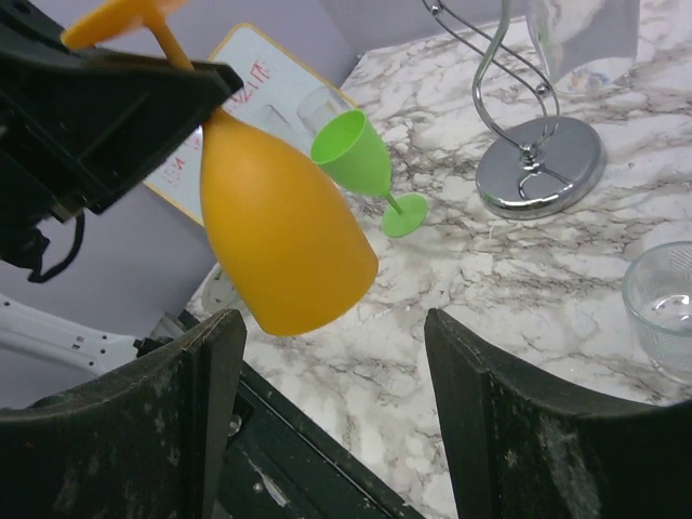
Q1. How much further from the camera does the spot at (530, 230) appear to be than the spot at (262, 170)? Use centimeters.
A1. Approximately 28.0 centimeters.

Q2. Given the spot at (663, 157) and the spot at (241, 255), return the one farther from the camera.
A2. The spot at (663, 157) is more distant.

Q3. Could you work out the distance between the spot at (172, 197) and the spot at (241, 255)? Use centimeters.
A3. Approximately 60.2 centimeters.

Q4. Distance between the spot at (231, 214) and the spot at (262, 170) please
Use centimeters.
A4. Roughly 2.6 centimeters.

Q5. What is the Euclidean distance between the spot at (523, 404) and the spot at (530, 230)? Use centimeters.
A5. About 45.6 centimeters apart.

